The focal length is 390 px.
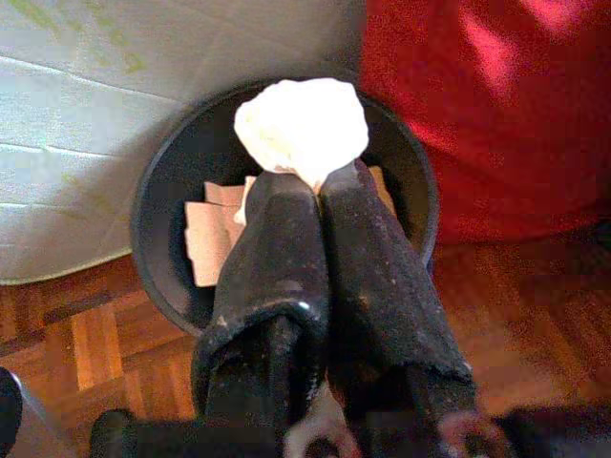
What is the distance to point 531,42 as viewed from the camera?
25.4cm

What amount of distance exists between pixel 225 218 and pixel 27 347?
464mm

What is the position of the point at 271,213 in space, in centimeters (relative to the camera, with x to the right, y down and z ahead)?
(-0.5, -0.2, 6.5)

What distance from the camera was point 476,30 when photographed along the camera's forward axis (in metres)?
0.255

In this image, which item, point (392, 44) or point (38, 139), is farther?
point (38, 139)

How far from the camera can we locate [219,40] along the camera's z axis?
35.0 centimetres

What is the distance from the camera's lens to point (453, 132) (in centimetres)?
34.4

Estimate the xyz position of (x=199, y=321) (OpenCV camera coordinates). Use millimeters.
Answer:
(-92, 85, 343)

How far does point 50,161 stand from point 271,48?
0.277 m

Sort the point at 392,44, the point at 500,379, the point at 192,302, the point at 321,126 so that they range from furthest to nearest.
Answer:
the point at 500,379
the point at 192,302
the point at 392,44
the point at 321,126

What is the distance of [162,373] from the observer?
0.599 metres

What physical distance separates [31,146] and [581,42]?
49.4 cm

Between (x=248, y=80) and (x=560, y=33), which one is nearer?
(x=560, y=33)

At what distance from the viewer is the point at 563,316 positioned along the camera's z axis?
54.0 centimetres

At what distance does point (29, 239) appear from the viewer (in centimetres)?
56.6

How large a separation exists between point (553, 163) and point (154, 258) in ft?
1.296

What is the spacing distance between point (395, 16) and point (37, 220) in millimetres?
513

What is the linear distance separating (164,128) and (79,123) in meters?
0.083

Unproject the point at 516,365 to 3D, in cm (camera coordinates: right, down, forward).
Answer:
(29.9, 19.3, 52.6)

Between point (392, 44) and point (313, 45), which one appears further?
point (313, 45)

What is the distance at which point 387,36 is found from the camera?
0.306 meters

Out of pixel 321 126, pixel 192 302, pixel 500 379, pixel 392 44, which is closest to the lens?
pixel 321 126

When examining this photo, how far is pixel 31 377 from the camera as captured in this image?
625 millimetres
